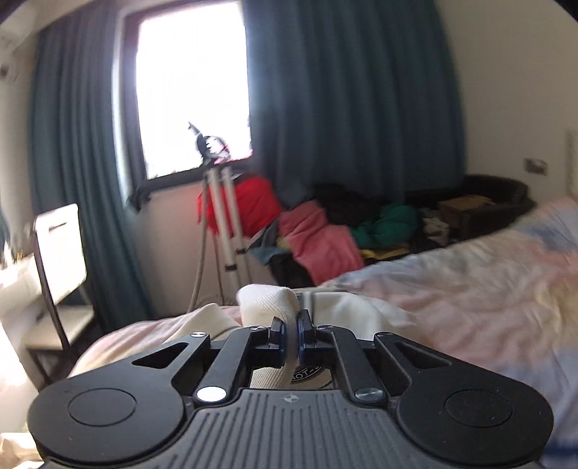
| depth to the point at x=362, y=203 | 1.23 m |
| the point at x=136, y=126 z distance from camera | 1.34 m |
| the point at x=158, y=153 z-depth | 1.44 m |
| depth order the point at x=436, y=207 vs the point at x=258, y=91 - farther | the point at x=436, y=207 |
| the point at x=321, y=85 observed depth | 1.34 m |
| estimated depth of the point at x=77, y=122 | 1.10 m |
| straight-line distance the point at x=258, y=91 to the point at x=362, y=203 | 0.83 m |
